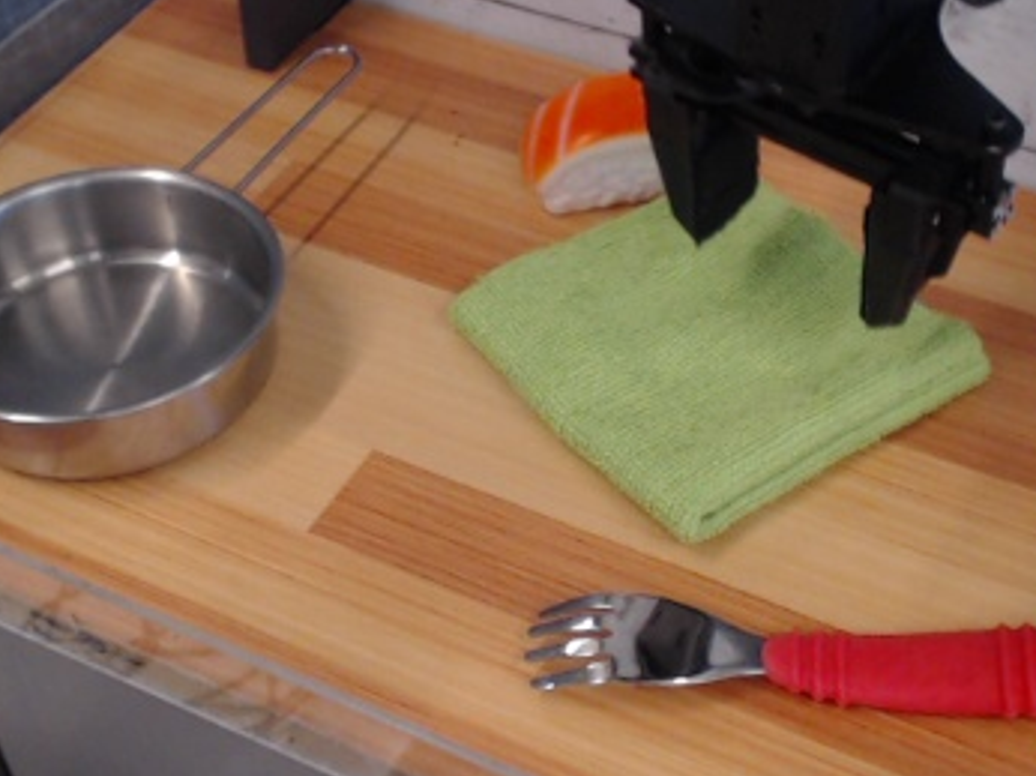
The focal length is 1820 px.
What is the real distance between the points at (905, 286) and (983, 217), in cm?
2.8
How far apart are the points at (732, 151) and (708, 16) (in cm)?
4.5
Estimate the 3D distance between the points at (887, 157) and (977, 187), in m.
0.023
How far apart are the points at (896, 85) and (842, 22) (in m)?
0.024
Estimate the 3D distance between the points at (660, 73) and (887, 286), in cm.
7.4
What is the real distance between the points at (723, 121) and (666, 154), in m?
0.016
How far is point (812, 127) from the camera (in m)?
0.424
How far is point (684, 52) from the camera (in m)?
0.436
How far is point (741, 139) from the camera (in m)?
0.461
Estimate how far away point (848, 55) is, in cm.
39.6
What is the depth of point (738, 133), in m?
0.459
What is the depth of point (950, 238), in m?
0.439
